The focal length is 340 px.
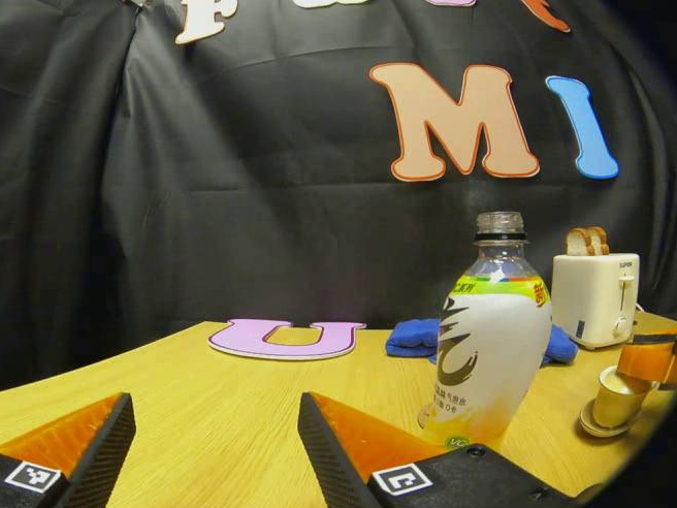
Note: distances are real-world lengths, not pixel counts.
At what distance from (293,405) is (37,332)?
23.39 inches

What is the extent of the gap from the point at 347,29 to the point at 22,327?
3.789ft

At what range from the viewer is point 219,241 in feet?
2.65

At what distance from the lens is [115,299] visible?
2.341 feet

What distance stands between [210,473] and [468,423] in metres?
0.20

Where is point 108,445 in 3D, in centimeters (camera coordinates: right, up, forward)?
(-7.4, -8.1, 7.8)

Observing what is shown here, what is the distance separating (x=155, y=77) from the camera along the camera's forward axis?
0.77 metres

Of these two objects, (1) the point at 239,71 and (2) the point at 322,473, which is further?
(1) the point at 239,71

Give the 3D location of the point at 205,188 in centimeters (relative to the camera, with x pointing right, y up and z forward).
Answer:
(-34.0, 19.9, 79.9)

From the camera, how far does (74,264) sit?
1.958 feet

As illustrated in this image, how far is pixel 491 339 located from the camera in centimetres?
16.1

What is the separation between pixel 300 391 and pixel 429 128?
25.57 inches

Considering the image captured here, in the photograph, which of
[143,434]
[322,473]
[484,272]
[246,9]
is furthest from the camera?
[246,9]

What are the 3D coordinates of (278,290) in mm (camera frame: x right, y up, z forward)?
(-149, -104, 812)

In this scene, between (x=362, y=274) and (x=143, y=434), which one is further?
(x=362, y=274)

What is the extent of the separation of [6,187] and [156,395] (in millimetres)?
571

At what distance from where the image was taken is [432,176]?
0.71 metres

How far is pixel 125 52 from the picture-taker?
2.421 ft

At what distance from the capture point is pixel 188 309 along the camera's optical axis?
0.80 metres

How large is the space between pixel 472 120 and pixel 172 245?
83.8cm

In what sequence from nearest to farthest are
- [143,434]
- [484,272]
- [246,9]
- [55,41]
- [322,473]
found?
[322,473], [484,272], [143,434], [55,41], [246,9]

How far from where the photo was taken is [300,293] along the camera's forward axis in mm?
810

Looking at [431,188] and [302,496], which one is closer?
[302,496]
